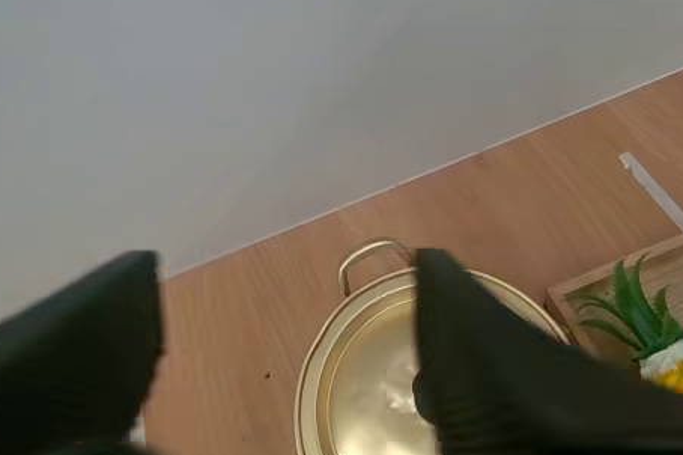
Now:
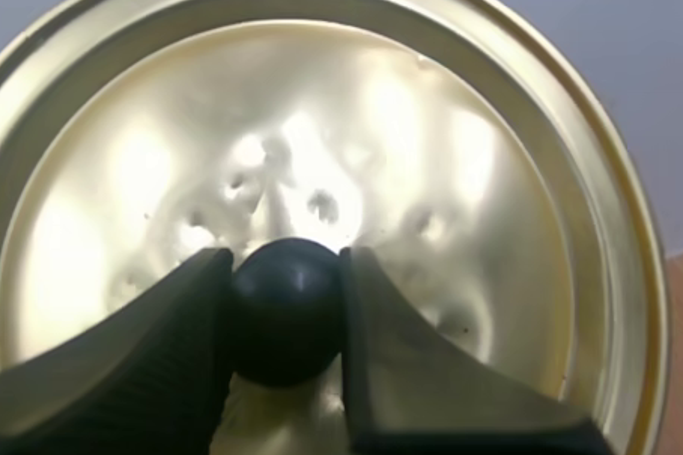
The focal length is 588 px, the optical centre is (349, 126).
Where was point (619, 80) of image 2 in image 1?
out of view
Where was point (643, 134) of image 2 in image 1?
out of view
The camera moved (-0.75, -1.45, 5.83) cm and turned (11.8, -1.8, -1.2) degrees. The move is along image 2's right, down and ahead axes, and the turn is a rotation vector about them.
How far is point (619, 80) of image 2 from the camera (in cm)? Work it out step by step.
Same point in image 1: out of view, so can't triangulate
Estimated depth ≈ 34.2 cm
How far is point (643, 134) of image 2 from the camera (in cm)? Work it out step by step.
Same point in image 1: out of view, so can't triangulate
Estimated depth ≈ 37.8 cm
